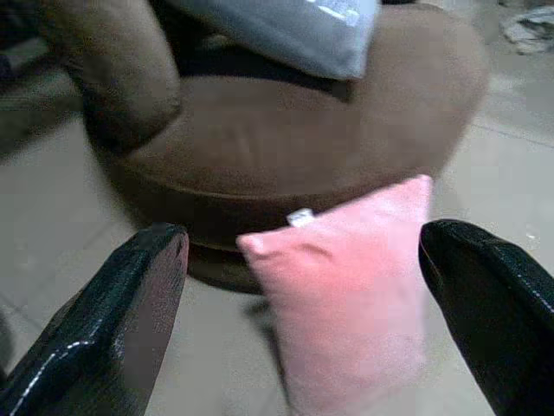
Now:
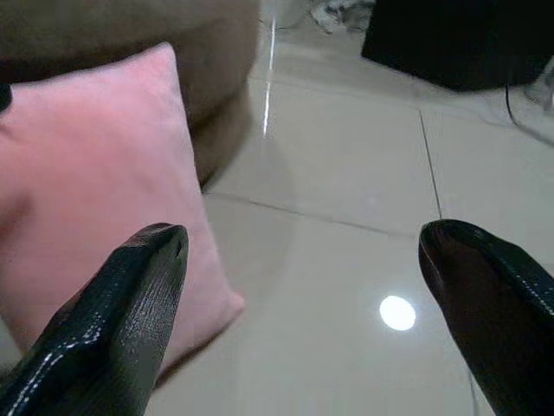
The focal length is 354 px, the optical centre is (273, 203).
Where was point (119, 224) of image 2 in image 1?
[382, 317]
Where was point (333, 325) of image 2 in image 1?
hidden
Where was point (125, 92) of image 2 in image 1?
[399, 224]
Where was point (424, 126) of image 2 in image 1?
out of view
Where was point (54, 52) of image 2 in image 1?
[352, 186]
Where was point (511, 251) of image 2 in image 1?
on the gripper
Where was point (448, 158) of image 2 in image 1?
out of view
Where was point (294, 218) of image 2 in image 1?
hidden
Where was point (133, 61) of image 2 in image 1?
[402, 194]
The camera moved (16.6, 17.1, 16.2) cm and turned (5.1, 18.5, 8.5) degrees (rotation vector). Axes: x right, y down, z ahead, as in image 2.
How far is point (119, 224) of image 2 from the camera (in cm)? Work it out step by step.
In image 1: (382, 317)
Lens distortion: small
Corrected for the turn = (382, 317) rotated by (-5.1, -18.5, -8.5) degrees = (284, 337)
Shift in x = 284 - 119 = 165 px
Pixels from centre = 284 - 273 = 11 px
Depth = (focal length * move right - pixels from centre * move ahead) / shift = (354 * 16.6 - 11 * 16.2) / 165 = (5876.4 - 178.2) / 165 = 5698.2 / 165 = 34.5 cm
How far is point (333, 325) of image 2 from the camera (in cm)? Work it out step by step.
In image 1: hidden, so can't triangulate
Depth by eye: about 55.7 cm
